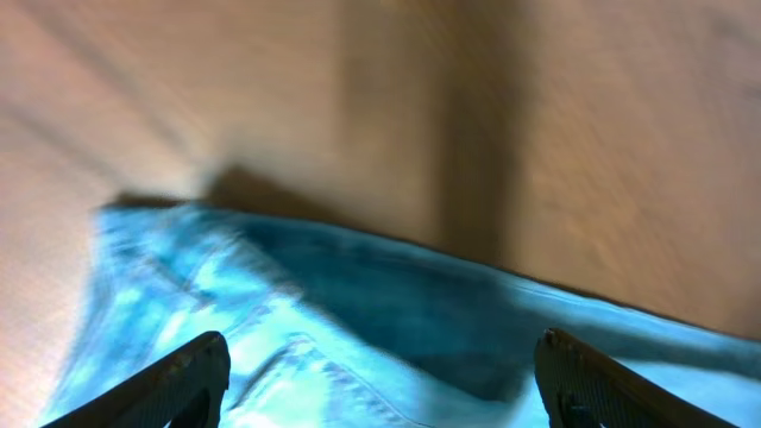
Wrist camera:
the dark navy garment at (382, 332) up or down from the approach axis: down
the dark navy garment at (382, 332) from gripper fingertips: 25.9 cm
